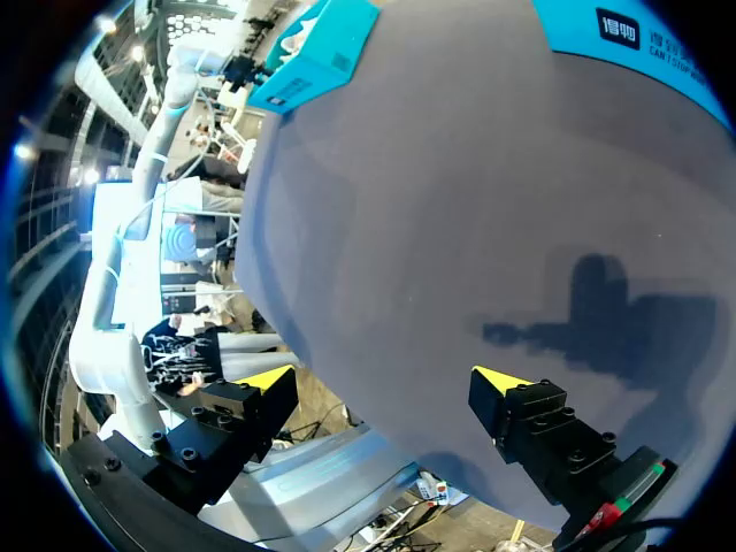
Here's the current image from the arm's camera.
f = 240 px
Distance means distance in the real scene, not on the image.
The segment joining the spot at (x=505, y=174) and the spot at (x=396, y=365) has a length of 0.290 meters.
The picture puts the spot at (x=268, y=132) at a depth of 0.679 meters.
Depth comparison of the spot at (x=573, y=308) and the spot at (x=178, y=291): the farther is the spot at (x=178, y=291).
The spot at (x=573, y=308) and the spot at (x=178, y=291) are 5.444 meters apart.
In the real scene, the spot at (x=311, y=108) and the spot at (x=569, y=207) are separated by 0.613 meters, point to point.
